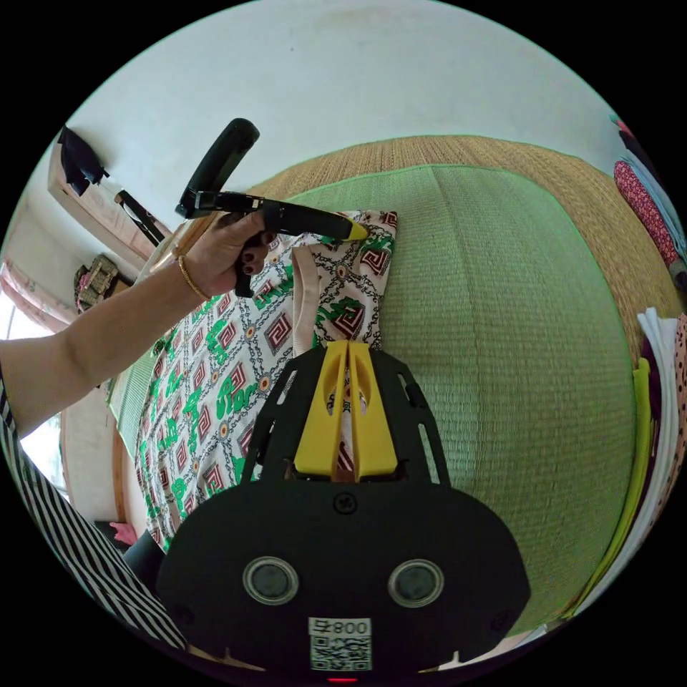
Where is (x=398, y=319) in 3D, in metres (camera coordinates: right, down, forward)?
(0.054, -0.032, 0.202)

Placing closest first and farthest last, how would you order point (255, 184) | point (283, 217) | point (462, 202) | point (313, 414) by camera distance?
1. point (313, 414)
2. point (283, 217)
3. point (462, 202)
4. point (255, 184)

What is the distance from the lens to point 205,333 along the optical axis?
1.095ft

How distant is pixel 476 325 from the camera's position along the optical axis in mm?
170

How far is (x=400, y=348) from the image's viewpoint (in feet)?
0.626

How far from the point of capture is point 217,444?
22.2 centimetres

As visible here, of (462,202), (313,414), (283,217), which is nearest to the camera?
(313,414)

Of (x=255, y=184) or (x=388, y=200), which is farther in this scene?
(x=255, y=184)

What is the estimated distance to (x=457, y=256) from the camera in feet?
0.660

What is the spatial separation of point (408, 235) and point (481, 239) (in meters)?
0.096

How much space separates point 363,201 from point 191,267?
11.57 inches

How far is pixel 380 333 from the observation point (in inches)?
7.96

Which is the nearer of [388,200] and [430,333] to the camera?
[430,333]

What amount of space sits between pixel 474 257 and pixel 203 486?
0.462 metres

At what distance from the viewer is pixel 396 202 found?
0.886ft

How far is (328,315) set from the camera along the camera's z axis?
0.219 meters

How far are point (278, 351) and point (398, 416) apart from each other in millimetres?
197

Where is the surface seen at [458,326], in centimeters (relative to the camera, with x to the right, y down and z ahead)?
(10.9, -2.3, 17.7)

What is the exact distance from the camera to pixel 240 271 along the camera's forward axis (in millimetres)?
209

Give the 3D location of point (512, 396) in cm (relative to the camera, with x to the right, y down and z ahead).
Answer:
(14.6, 4.0, 13.8)

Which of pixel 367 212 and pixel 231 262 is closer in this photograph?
pixel 231 262

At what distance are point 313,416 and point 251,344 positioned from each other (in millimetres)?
228

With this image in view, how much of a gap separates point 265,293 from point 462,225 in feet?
1.003
